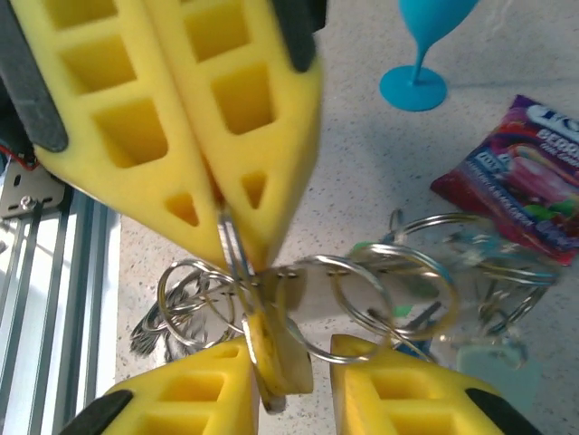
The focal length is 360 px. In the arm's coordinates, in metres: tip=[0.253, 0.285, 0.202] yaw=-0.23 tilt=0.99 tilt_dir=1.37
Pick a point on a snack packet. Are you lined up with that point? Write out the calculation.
Snack packet: at (517, 180)
Spot straight below the gripper: (296, 352)
Gap right in the image ≈ 0.184 m
Gap up in the image ≈ 0.164 m
Image right, in the arm's axes = (cos(yaw), sin(yaw)) = (cos(-0.23), sin(-0.23)) = (0.974, -0.228)
Image up, in the arm's axes = (-sin(yaw), cos(yaw)) = (0.228, 0.974)
Move = gap right × image right + gap up × image up = 0.184 × (0.974, -0.228) + 0.164 × (0.228, 0.974) = (0.217, 0.118) m
New position = tip + move = (0.253, 0.285) + (0.217, 0.118) = (0.470, 0.403) m
Length of the move = √(0.217² + 0.118²) = 0.247 m
Lined up (within 0.02 m)? 0.247 ≥ 0.02, so no
